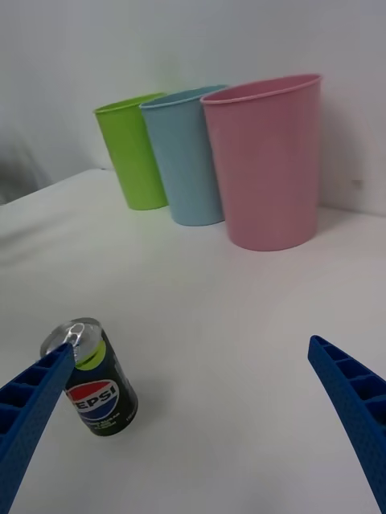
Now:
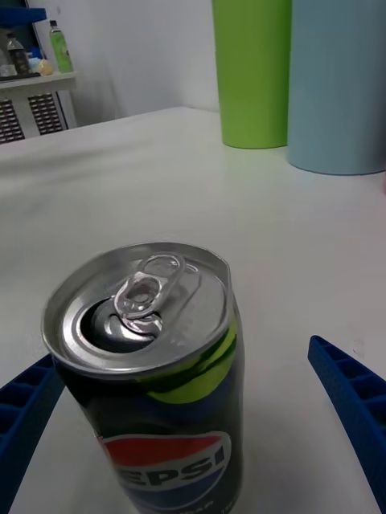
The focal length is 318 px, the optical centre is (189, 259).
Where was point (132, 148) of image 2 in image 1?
[57, 222]
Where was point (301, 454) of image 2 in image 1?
[164, 391]
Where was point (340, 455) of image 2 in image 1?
[180, 387]
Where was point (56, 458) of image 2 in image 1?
[51, 428]
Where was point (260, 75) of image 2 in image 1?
[140, 161]
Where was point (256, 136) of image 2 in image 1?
[148, 200]
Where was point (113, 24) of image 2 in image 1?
[18, 102]
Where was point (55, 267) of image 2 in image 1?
[22, 334]
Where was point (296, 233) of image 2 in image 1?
[172, 275]
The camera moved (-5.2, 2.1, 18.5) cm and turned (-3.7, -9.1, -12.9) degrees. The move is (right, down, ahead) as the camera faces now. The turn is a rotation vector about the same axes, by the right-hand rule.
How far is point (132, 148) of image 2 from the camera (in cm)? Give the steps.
Match in image 1: (57, 222)
Lens distortion: small
Without the rotation = (57, 222) rotated by (3.7, 9.1, 12.9) degrees = (125, 181)
Disparity in y = 181 - 148 = 33 px
Pixels from centre = 181 - 259 = -78 px
Depth = (focal length * move down - pixels from centre * move ahead) / disparity = (318 * 2.1 - (-78) * 18.5) / 33 = (667.8 - (-1443)) / 33 = 2110.8 / 33 = 64.0 cm
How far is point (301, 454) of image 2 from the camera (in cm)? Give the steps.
Match in image 1: (164, 391)
Lens distortion: small
Without the rotation = (164, 391) rotated by (3.7, 9.1, 12.9) degrees = (188, 364)
Disparity in x = 188 - 301 = -113 px
Pixels from centre = 188 - 189 = -1 px
Depth = (focal length * move right - pixels from centre * move ahead) / disparity = (318 * (-5.2) - (-1) * 18.5) / (-113) = (-1653.6 - (-18.5)) / (-113) = -1635.1 / (-113) = 14.5 cm
